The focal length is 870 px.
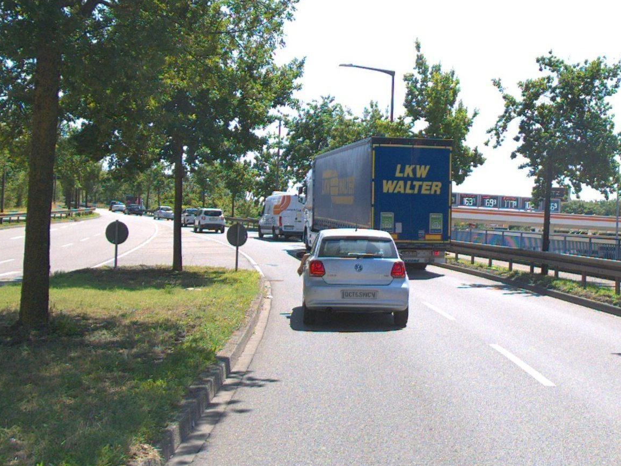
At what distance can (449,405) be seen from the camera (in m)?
7.57

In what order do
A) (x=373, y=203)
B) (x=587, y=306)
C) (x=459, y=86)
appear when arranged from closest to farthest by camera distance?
(x=587, y=306) → (x=373, y=203) → (x=459, y=86)

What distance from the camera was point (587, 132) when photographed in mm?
22985

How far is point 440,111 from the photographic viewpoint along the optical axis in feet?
113

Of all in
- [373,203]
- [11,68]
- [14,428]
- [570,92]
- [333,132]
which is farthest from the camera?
[333,132]

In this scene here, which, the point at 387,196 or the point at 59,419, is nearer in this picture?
the point at 59,419

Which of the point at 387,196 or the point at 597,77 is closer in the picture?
the point at 597,77

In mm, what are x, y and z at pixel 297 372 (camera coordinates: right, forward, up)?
(-135, 9184, -1399)

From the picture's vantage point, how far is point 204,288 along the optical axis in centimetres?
1926

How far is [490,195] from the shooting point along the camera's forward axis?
67.9 m

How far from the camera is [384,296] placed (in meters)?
12.9

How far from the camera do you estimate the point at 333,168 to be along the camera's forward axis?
33943 mm

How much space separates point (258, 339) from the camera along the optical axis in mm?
11737

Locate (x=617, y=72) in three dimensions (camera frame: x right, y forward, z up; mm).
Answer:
(8468, 23242, 4215)

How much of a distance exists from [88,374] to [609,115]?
19277mm

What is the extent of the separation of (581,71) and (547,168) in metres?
3.05

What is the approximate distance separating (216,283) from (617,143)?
10817mm

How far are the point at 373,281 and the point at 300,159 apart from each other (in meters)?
49.3

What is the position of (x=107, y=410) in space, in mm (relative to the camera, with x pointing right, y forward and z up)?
(-1397, 6178, -1175)

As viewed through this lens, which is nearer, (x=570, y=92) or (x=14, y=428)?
(x=14, y=428)

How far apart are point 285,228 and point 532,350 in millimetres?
40126

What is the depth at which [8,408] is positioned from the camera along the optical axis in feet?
21.8

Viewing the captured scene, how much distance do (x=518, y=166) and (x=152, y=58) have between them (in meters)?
14.4
